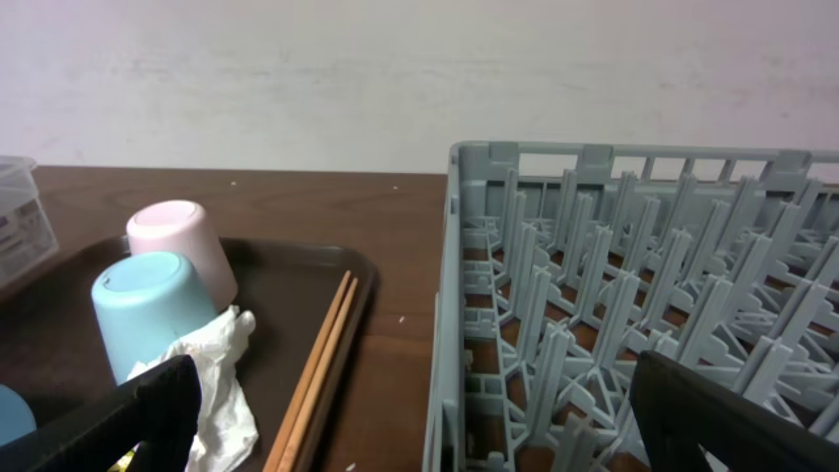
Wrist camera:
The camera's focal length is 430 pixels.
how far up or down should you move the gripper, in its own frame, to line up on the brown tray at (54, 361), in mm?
You'd move 142 millimeters down.
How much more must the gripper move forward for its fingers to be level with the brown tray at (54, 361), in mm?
169 millimeters in the pointing direction.
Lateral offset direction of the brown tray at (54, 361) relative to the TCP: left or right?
Should be left.
